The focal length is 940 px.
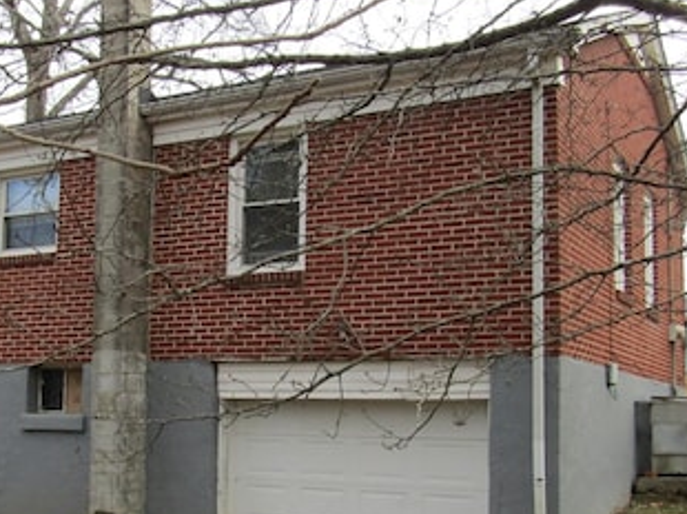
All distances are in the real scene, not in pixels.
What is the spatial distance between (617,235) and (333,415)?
4.55 metres

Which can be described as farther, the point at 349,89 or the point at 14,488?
the point at 14,488

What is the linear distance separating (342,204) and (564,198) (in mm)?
2142

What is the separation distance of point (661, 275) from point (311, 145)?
286 inches

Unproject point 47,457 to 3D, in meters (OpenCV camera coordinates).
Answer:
(-3.53, 2.39, 10.76)

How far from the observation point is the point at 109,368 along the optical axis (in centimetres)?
1007

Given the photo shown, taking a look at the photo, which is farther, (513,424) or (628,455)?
(628,455)

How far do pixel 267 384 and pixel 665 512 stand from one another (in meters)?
5.03

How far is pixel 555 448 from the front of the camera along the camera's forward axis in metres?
8.58

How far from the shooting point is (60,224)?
10.9m

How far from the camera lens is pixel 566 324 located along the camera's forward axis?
880 cm

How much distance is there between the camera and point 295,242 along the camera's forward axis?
10143mm

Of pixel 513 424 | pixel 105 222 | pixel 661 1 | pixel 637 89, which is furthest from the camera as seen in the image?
pixel 637 89

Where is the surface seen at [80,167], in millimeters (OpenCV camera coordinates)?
(-3146, -1077, 11066)

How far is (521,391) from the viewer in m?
8.79

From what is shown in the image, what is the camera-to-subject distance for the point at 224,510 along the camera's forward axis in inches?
393

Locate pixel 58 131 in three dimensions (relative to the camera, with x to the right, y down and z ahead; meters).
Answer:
(-3.24, -1.43, 10.51)

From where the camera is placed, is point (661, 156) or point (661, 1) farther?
point (661, 156)

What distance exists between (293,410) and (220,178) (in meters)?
2.64

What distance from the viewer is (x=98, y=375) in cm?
1016

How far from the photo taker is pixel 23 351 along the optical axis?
11019 millimetres

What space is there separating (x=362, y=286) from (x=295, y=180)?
1400 mm

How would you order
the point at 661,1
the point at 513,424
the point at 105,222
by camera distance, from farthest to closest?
the point at 105,222, the point at 513,424, the point at 661,1
